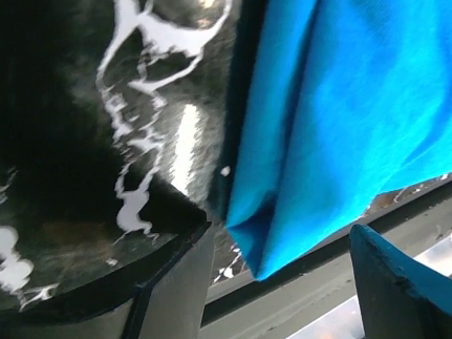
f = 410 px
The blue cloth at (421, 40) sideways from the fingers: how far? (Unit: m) Probably 0.041 m right.
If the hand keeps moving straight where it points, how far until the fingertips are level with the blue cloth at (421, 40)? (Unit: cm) About 2.3 cm.
